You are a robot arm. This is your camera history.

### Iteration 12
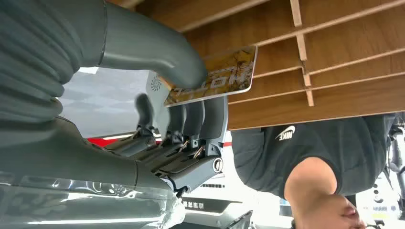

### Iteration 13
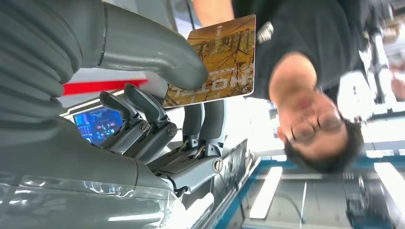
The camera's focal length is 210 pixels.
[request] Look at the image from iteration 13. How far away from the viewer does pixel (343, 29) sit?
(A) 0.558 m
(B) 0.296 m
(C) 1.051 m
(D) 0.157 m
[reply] A
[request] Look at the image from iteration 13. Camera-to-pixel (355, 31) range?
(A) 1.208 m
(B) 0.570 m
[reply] B
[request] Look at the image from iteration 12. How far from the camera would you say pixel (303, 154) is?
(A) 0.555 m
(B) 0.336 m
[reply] A
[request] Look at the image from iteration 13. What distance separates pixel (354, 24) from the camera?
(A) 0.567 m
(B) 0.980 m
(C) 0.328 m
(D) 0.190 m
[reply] A
